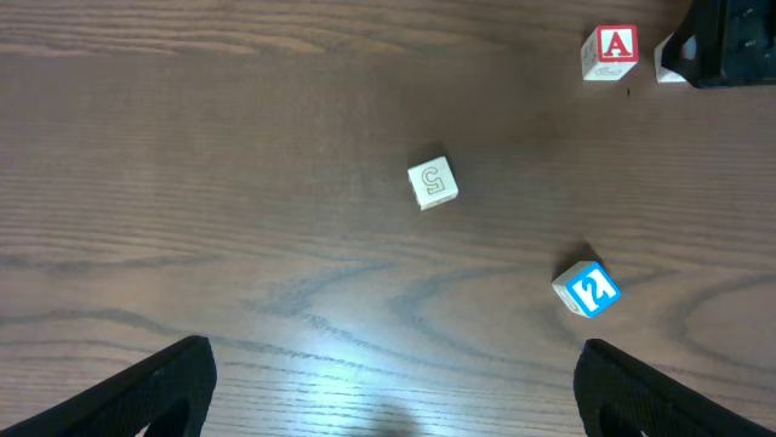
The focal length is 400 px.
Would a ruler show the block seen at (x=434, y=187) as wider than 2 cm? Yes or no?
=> yes
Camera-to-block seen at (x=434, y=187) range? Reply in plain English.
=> The range from the camera to the block seen at (x=434, y=187) is 29.2 cm.
